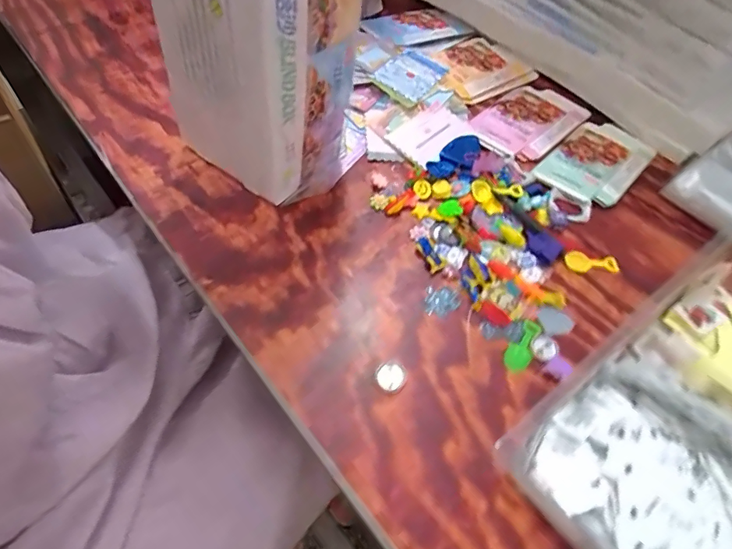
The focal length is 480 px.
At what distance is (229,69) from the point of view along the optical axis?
1.205ft

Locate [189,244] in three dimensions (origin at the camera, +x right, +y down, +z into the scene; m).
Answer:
(-0.153, -0.026, 0.419)

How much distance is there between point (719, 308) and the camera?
41.7 cm

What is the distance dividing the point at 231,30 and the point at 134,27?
36.1 centimetres

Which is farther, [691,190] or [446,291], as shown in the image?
[691,190]

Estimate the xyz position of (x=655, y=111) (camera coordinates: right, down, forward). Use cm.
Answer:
(32.0, -18.0, 53.8)

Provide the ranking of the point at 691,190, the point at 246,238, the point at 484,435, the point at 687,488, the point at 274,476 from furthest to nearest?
the point at 691,190 > the point at 246,238 > the point at 274,476 > the point at 484,435 > the point at 687,488

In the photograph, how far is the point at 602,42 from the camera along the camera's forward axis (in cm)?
55.0

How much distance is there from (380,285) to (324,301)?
50mm

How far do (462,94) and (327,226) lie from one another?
25.7 centimetres

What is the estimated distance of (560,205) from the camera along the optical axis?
481 mm

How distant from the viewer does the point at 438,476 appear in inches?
12.92

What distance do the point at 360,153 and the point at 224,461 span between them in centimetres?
32.3

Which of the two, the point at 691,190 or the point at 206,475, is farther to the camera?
the point at 691,190

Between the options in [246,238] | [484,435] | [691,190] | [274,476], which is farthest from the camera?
[691,190]

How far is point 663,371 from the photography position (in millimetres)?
355

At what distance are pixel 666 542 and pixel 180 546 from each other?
308 millimetres

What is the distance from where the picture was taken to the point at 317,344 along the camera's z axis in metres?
0.377

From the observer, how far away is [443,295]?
413 millimetres

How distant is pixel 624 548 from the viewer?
273mm

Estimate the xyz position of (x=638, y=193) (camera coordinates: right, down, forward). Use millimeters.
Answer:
(286, -85, 509)

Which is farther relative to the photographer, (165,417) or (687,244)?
(687,244)

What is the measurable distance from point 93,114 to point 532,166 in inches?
18.21
